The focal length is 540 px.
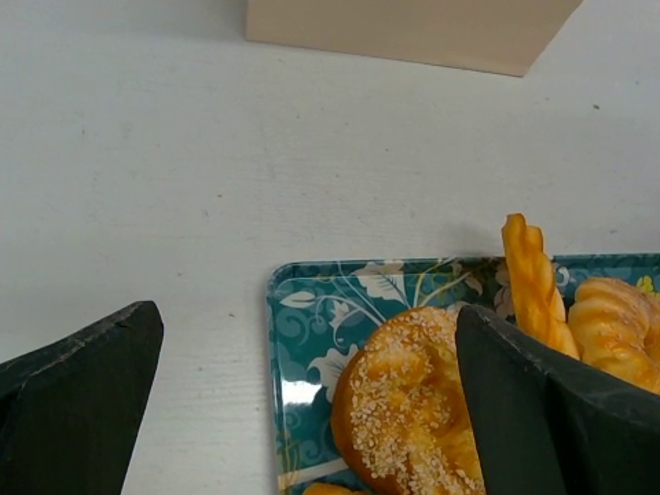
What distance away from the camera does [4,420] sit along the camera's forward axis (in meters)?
0.08

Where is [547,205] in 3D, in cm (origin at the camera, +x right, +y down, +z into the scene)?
(19.6, -3.8, 48.7)

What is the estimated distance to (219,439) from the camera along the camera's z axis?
35.0cm

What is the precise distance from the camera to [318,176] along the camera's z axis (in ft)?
1.45

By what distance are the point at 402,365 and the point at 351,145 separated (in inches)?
8.56

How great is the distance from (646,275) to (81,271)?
0.47 meters

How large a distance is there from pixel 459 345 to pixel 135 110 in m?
0.36

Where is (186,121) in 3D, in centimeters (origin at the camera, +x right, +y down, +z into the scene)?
(-11.6, -10.1, 43.4)

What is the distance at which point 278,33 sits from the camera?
1.545 ft

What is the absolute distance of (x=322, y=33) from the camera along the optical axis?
0.47 metres

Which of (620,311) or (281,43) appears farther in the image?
(281,43)

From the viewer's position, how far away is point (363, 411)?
0.992 ft

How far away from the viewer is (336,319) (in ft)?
1.30

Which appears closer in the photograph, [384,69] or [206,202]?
[206,202]

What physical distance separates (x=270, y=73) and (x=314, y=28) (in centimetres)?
5.4

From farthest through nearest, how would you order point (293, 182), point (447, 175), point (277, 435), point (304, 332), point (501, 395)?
point (447, 175), point (293, 182), point (304, 332), point (277, 435), point (501, 395)

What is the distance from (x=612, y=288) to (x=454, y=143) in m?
0.18

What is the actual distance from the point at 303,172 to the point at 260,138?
46 mm

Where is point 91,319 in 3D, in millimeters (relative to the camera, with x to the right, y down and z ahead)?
(-161, 49, 360)

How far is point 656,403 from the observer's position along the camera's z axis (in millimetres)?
81

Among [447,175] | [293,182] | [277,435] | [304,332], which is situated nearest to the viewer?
[277,435]

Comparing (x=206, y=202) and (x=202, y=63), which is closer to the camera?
(x=206, y=202)

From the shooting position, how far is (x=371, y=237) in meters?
0.43
